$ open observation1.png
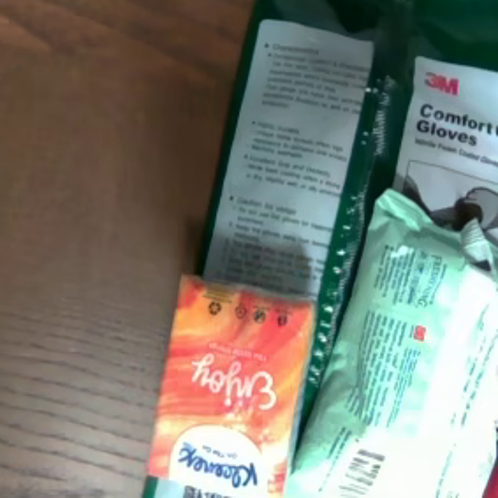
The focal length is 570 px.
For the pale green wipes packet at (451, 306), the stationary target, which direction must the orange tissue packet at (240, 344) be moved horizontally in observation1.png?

right

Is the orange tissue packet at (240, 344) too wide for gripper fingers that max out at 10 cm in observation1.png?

no

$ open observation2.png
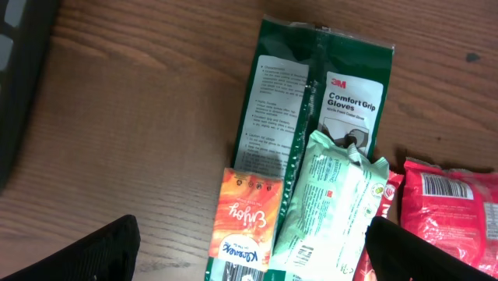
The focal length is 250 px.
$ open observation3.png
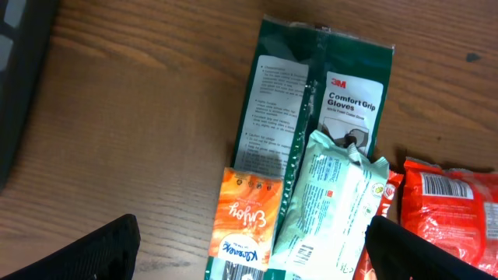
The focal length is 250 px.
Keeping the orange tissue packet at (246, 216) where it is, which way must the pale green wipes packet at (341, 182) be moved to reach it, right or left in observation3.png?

left

